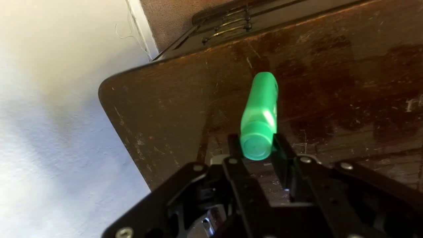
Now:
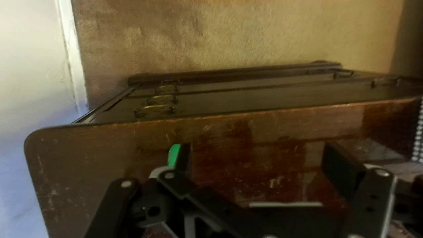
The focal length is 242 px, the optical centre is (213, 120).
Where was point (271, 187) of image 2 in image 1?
[408, 111]
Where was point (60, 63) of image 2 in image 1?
[125, 17]
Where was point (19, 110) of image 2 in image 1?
[101, 70]
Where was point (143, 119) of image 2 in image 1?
[215, 44]
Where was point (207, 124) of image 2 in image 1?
[303, 32]
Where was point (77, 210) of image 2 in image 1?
[165, 158]
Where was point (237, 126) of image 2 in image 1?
[351, 27]
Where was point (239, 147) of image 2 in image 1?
[355, 59]
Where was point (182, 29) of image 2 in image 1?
out of view
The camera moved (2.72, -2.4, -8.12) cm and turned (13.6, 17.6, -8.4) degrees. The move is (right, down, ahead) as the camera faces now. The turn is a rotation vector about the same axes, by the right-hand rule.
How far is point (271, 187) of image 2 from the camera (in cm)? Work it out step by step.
In image 1: (408, 111)
Lens distortion: small
Without the rotation = (408, 111) rotated by (-13.6, -17.6, 8.4) degrees = (306, 186)
Shift in x = 306 - 271 = 35 px
Pixels from centre = 306 - 213 = 93 px
Depth = (focal length * move right - pixels from centre * move ahead) / shift = (242 * 2.72 - 93 * (-8.12)) / 35 = (658.24 - (-755.16)) / 35 = 1413.4 / 35 = 40.4 cm
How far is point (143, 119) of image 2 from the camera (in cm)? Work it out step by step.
In image 1: (215, 44)
Lens distortion: small
Without the rotation = (215, 44) rotated by (-13.6, -17.6, 8.4) degrees = (147, 98)
Shift in y = 98 - 119 = -21 px
Pixels from centre = 98 - 120 = -22 px
Depth = (focal length * move down - pixels from centre * move ahead) / shift = (242 * (-2.4) - (-22) * (-8.12)) / (-21) = (-580.8 - 178.64) / (-21) = -759.44 / (-21) = 36.2 cm
